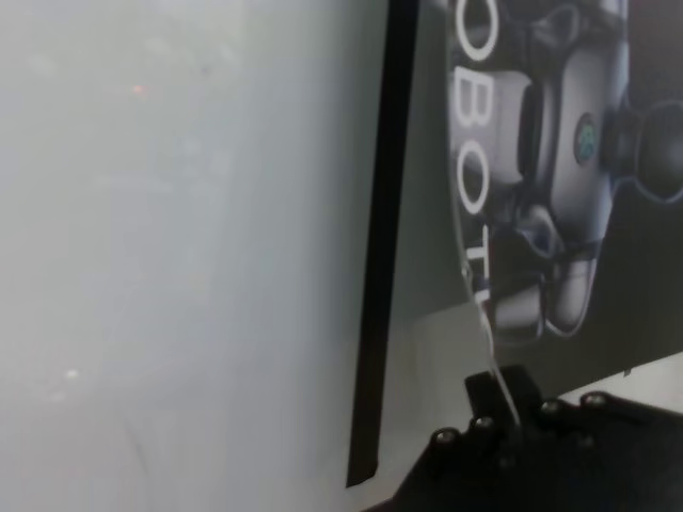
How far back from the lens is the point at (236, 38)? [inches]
7.3
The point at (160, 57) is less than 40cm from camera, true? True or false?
True.
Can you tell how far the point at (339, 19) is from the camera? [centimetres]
20.1
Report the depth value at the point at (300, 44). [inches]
7.7
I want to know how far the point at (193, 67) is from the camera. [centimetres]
18.2
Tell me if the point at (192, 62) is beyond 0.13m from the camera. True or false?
True.
